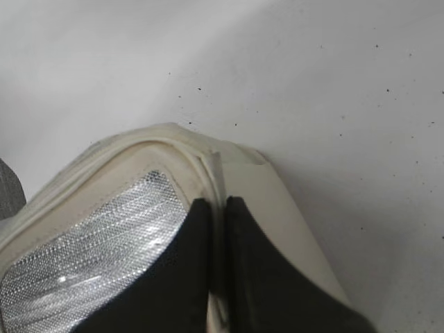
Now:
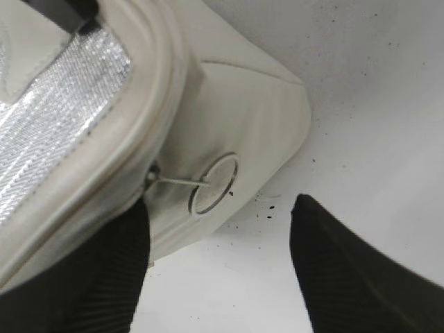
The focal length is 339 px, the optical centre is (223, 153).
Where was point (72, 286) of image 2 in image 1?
on the gripper
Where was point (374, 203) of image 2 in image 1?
out of view
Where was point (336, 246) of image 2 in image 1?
on the gripper
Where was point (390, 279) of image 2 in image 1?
on the gripper
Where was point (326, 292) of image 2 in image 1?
on the gripper
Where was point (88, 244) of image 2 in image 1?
on the gripper
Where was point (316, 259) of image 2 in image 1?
on the gripper
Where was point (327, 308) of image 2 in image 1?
on the gripper
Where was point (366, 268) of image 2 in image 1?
on the gripper
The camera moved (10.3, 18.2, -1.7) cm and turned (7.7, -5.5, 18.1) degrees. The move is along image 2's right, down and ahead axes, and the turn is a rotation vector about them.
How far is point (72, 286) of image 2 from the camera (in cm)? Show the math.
In image 1: it moves with the camera, so can't triangulate
Depth ≈ 7.0 cm
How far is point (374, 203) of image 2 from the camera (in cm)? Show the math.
In image 1: out of view, so can't triangulate
Depth ≈ 18.0 cm
